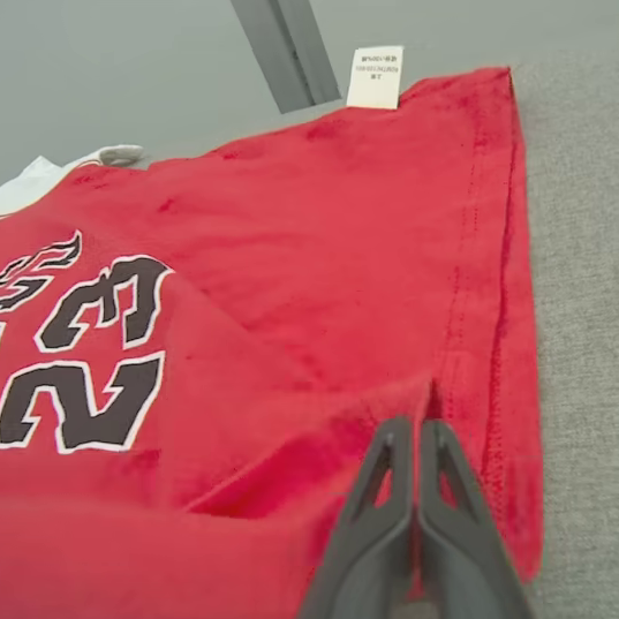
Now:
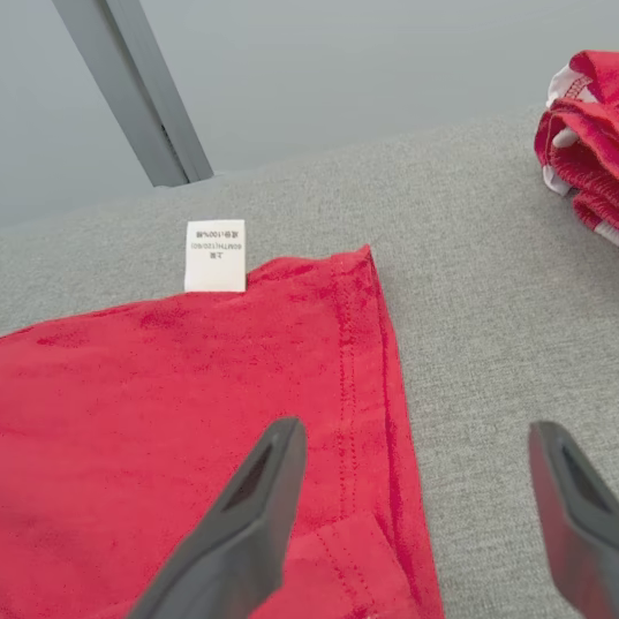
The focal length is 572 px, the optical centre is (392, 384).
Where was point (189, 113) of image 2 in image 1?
[321, 33]
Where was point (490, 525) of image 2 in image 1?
out of view
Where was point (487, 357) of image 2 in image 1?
out of view
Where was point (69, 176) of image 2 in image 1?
[200, 104]
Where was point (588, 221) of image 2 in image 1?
out of view
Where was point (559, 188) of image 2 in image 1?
out of view
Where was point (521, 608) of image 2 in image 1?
out of view
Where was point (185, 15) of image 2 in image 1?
out of view
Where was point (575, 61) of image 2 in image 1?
out of view
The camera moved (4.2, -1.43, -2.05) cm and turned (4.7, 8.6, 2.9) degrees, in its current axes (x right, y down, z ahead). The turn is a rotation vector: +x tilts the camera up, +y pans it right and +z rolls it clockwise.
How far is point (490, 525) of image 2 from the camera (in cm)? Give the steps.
Match in image 1: out of view, so can't triangulate
Estimated depth: about 18.1 cm
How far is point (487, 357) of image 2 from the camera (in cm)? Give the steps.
Match in image 1: out of view, so can't triangulate
Estimated depth: about 22.5 cm
